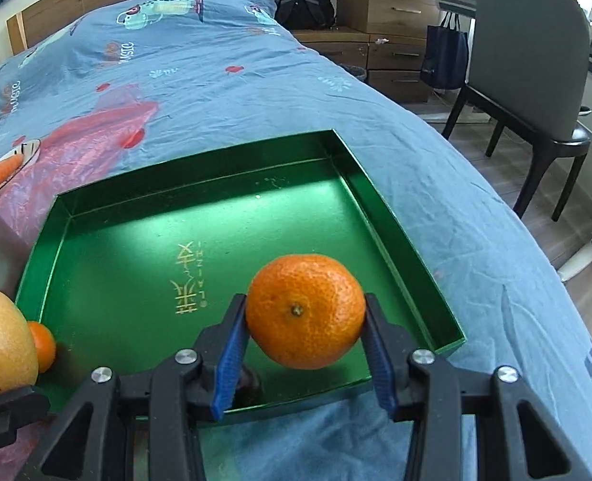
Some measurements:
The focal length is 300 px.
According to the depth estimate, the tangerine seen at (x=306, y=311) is 9.4 cm from the camera.
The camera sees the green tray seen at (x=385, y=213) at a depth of 19.8 cm.
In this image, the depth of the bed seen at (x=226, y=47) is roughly 69.5 cm.
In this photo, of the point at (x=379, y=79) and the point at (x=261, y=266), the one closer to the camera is the point at (x=261, y=266).
